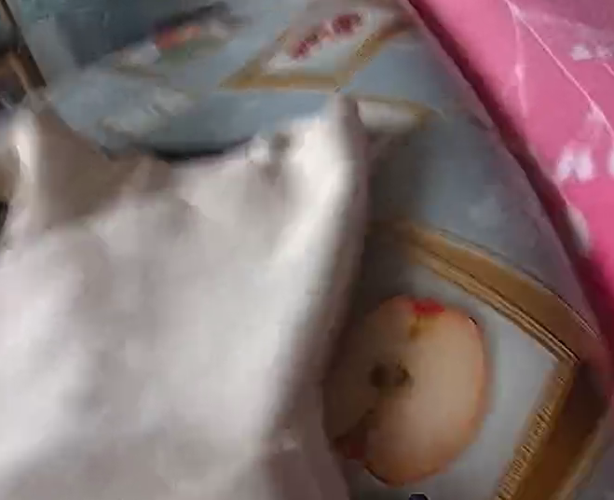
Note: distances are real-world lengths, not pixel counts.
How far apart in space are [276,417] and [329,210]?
0.088m

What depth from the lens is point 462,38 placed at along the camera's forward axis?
36.8 cm

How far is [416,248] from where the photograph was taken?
21.4 centimetres

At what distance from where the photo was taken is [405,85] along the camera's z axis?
0.306 metres

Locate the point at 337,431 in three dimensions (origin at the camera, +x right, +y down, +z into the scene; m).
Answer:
(0.010, 0.056, 0.174)

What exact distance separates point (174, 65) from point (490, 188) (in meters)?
0.354

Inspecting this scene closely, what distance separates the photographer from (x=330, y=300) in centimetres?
19.0

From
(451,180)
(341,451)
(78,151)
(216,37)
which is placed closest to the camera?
(341,451)

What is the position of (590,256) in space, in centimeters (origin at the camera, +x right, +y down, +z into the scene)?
(11.6, -0.2, 21.6)

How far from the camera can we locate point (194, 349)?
197 millimetres

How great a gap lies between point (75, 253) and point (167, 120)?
0.594 feet

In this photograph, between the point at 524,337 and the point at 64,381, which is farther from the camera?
the point at 64,381

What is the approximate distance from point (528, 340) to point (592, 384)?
2.5 centimetres

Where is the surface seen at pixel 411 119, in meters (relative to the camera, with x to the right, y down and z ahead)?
(0.051, -0.066, 0.278)

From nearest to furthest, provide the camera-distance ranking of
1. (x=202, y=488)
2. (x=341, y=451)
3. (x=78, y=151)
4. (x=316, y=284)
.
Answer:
1. (x=202, y=488)
2. (x=341, y=451)
3. (x=316, y=284)
4. (x=78, y=151)

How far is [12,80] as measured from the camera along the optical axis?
173.1 centimetres

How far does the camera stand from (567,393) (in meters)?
0.157

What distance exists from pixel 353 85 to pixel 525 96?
0.317 feet

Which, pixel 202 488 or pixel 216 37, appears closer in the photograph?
pixel 202 488

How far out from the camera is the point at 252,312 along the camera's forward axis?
0.653ft

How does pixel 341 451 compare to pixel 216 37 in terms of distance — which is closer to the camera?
pixel 341 451

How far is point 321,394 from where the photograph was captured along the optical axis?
0.569 ft

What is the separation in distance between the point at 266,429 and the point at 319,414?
0.060ft
